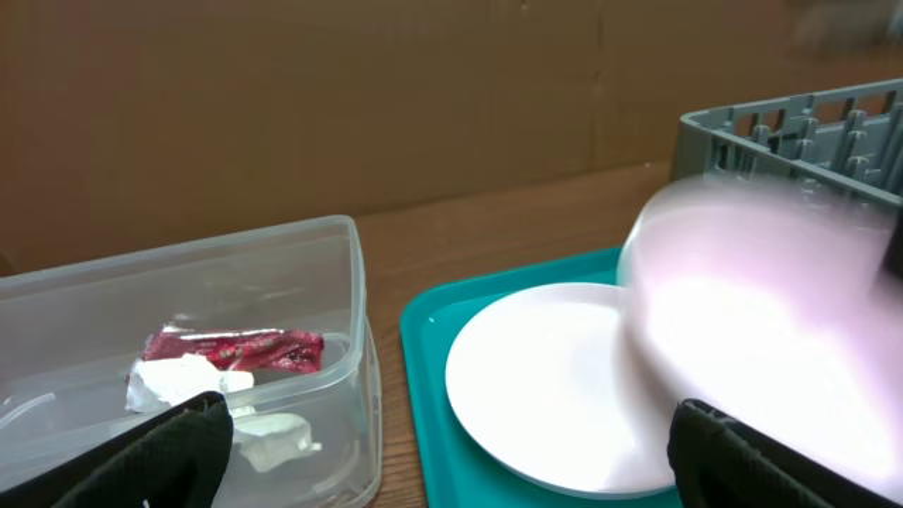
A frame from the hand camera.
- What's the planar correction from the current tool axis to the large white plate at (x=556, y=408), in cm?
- The in-plane displacement from the gripper axis to the large white plate at (x=556, y=408) amounts to 6.8 cm right and 14.7 cm down.
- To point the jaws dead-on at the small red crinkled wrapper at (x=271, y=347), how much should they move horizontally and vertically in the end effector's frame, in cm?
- The gripper should go 13.0 cm left and 13.2 cm down.
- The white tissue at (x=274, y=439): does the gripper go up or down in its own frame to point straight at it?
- In the gripper's frame, pointing straight at the white tissue at (x=274, y=439) requires the gripper to move down.
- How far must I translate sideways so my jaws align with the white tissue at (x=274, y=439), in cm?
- It's 8.4 cm left.
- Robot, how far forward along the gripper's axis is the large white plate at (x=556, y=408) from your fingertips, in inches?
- 6.0 in ahead.
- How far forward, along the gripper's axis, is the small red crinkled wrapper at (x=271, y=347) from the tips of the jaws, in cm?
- About 19.5 cm along the axis.
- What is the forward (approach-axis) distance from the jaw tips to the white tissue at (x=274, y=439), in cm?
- Around 8.4 cm to go.
